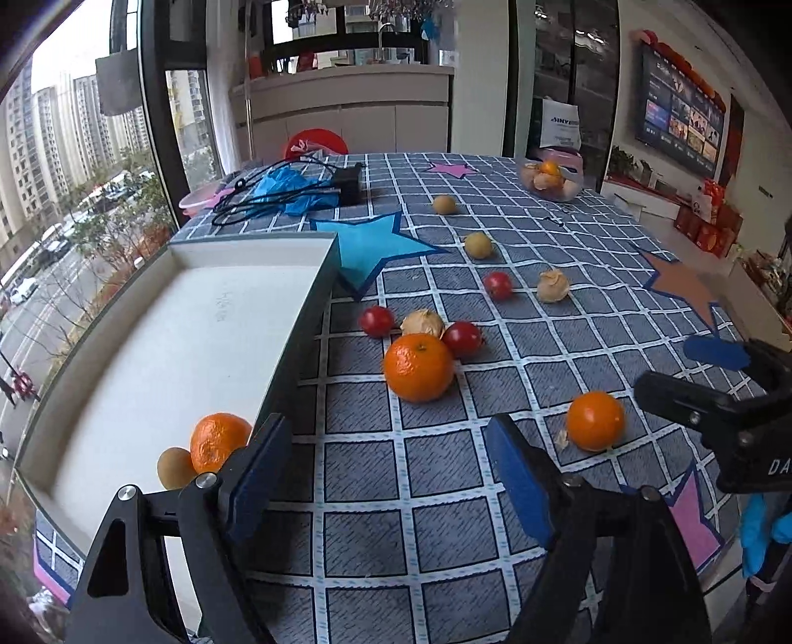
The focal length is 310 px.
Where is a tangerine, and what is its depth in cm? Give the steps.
Position in the image: (416, 365)
Edge pixels: (382, 368), (453, 368)
Size in the image = 453 - 382 = 71 px
Physical size ≈ 3.8 cm
Depth = focal length · physical size / size in the image = 310 · 3.8 / 71 = 16.6 cm
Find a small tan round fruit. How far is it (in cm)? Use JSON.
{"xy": [174, 466], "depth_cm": 11.3}
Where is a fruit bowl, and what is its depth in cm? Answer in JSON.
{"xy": [551, 182], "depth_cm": 39.0}
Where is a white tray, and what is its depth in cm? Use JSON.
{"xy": [213, 327], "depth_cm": 21.4}
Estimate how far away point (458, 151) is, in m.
1.381
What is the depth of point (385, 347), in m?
0.203
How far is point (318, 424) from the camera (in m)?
0.163
